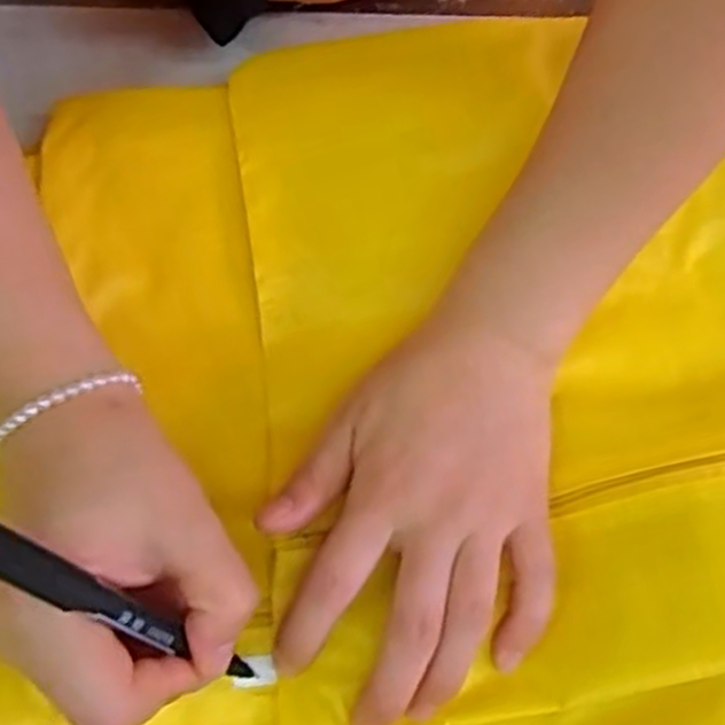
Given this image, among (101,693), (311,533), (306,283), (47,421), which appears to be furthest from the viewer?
(306,283)

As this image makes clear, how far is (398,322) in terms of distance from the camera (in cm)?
37.4

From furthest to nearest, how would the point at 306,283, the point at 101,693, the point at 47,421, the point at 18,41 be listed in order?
the point at 18,41, the point at 306,283, the point at 47,421, the point at 101,693

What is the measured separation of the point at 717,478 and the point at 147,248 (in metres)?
0.251

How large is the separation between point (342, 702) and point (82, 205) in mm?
225

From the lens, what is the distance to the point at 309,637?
30.1 centimetres

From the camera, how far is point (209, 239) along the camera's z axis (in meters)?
0.375

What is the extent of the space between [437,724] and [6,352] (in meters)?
0.194

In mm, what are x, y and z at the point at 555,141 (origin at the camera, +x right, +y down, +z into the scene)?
(74, -85, 312)

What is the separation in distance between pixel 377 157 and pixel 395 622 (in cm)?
19.2

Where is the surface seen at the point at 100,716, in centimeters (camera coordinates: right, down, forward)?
(-7.1, 9.6, 25.5)

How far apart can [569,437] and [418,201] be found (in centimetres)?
12.2

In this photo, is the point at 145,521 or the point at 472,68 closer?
the point at 145,521

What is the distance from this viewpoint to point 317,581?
0.983ft

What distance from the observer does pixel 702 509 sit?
0.305 meters

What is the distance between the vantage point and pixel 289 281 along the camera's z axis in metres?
0.367

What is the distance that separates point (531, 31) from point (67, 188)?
220 millimetres

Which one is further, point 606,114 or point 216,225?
point 216,225

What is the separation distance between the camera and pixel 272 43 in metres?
0.430

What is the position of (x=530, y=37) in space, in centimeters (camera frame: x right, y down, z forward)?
(7.8, -15.2, 37.9)

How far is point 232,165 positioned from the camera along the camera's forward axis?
0.377 meters

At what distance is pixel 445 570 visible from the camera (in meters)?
0.297

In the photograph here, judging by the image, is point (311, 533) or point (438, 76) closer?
point (311, 533)
